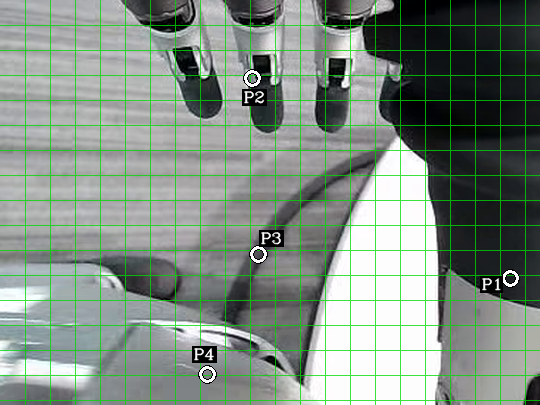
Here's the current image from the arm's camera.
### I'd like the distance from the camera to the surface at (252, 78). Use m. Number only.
0.181

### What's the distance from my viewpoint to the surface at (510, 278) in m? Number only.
0.067

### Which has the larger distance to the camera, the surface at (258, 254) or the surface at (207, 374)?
surface at (258, 254)

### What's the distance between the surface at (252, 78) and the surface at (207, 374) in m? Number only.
0.119

